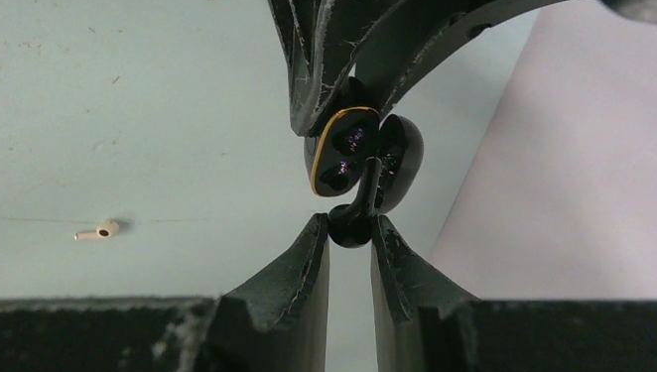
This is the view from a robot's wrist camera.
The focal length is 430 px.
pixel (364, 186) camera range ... 145 millimeters
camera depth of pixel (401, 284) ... 84 millimeters
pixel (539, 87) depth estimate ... 553 millimeters
